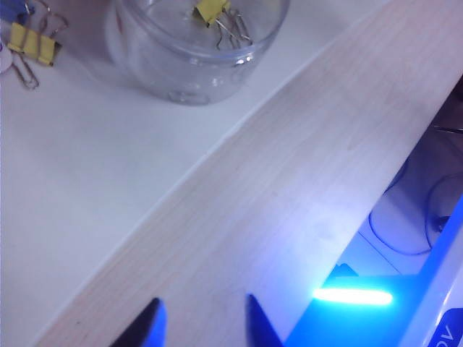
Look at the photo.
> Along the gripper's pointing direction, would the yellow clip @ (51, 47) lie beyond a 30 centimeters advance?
no
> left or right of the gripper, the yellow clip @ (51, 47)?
left
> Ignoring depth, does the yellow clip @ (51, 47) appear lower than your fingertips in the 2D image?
no
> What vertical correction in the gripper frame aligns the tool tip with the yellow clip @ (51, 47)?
up: 4.9 centimeters
